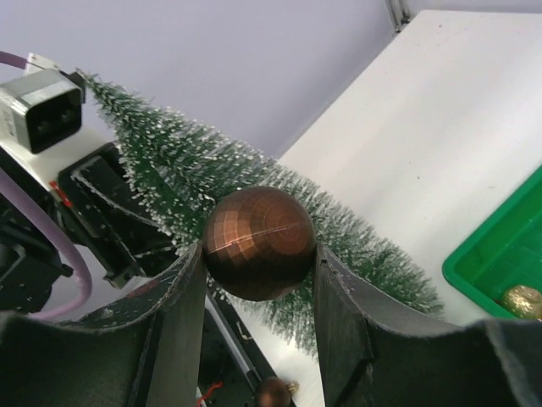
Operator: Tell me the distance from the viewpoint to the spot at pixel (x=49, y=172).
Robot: 22.4 cm
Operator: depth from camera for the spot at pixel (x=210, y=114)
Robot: 65.6 cm
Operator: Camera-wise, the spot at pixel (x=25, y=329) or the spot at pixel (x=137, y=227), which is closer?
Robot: The spot at pixel (x=25, y=329)
